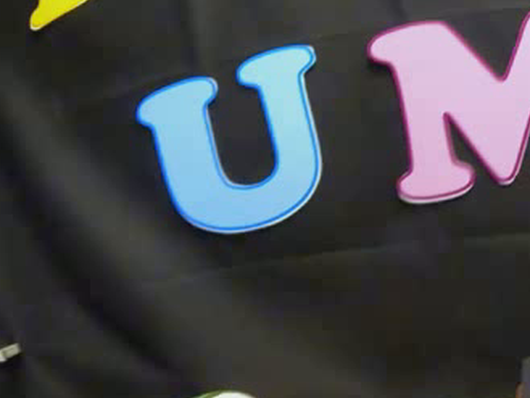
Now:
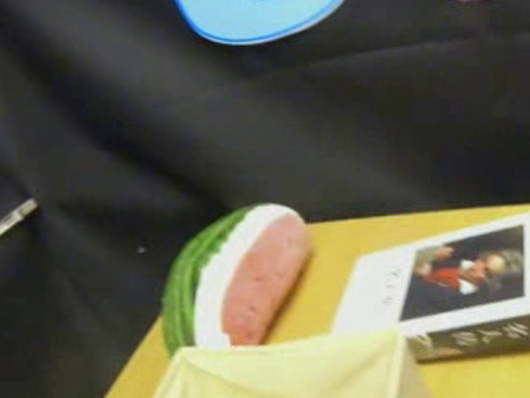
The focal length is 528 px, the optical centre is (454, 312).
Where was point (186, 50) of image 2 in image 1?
[169, 229]
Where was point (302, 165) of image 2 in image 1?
[266, 358]
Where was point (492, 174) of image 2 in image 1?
[438, 377]
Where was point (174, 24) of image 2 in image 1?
[161, 202]
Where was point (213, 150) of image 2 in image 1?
[186, 333]
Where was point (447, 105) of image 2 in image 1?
[400, 304]
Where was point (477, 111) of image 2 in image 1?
[428, 311]
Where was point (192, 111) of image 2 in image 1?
[171, 290]
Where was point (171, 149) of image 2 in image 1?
[149, 322]
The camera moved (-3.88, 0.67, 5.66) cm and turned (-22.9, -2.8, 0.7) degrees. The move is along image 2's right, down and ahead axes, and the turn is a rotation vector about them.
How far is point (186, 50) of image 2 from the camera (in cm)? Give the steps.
In image 1: (169, 229)
Lens distortion: too large to triangulate
Estimated depth ≈ 69.9 cm
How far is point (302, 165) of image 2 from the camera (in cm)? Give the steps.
In image 1: (266, 358)
Lens distortion: too large to triangulate
Estimated depth ≈ 85.4 cm
